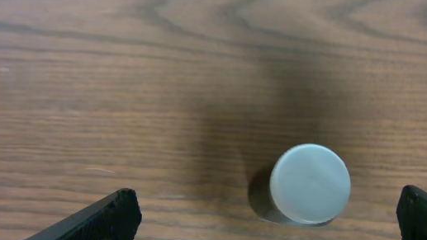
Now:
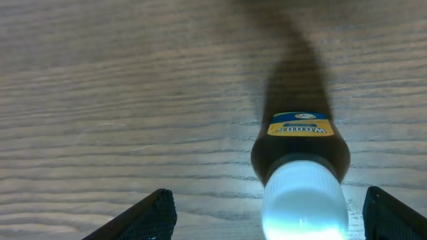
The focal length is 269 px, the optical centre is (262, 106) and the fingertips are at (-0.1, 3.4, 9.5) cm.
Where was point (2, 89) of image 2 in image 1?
[8, 121]
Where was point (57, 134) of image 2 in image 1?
[35, 173]
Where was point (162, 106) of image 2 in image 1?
[159, 159]
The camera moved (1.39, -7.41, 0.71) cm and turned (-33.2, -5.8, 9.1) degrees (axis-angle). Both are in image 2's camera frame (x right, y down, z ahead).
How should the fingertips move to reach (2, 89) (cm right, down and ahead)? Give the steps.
Same point in image 1: (8, 121)
Lens distortion: small
Corrected for the turn = (8, 121) rotated by (33.2, 5.8, -9.1) degrees = (27, 0)
Shift in y = 0 - 89 = -89 px
Pixels from centre = 0 - 106 = -106 px
Depth = (focal length * move down - pixels from centre * move ahead) / shift = (269 * (-7.41) - (-106) * 0.71) / (-89) = (-1993.29 - (-75.26)) / (-89) = -1918.03 / (-89) = 21.6 cm
Right of the camera ~ -21.1 cm
Down from the camera ~ -1.4 cm
Offset = (right, down, depth) - fingertips = (-21.1, -1.4, 21.6) - (-0.1, 3.4, 9.5) = (-21.0, -4.8, 12.1) cm
Would closing now pinch that exact spot? no
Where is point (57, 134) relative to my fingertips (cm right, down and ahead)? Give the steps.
Same point in image 1: (35, 173)
Lens distortion: small
Corrected for the turn = (35, 173) rotated by (33.2, 5.8, -9.1) degrees = (80, 45)
Shift in y = 45 - 134 = -89 px
Pixels from centre = 45 - 106 = -61 px
Depth = (focal length * move down - pixels from centre * move ahead) / shift = (269 * (-7.41) - (-61) * 0.71) / (-89) = (-1993.29 - (-43.31)) / (-89) = -1949.98 / (-89) = 21.9 cm
Right of the camera ~ -16.9 cm
Down from the camera ~ 2.3 cm
Offset = (right, down, depth) - fingertips = (-16.9, 2.3, 21.9) - (-0.1, 3.4, 9.5) = (-16.8, -1.1, 12.4) cm
Would closing now pinch that exact spot? no
